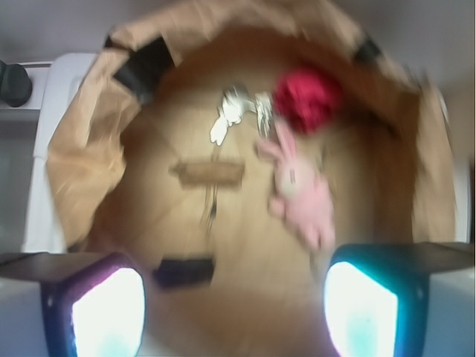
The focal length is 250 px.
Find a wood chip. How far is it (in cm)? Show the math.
Pixel: (210, 172)
Edge pixels: (172, 173), (244, 174)
Span in the image = √((244 − 172)² + (174 − 173)²) = 72 px
Physical span ≈ 6.7 cm
Depth = focal length × physical span ÷ span in the image = 250 × 6.7 ÷ 72 = 23.3 cm
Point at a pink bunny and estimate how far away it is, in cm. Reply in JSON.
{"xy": [302, 190], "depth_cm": 21.3}
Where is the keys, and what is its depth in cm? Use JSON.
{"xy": [234, 111], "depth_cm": 23.0}
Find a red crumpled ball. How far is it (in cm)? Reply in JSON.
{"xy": [309, 98], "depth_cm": 20.5}
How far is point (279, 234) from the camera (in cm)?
22.9
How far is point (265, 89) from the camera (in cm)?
22.9
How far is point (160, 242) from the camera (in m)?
0.222
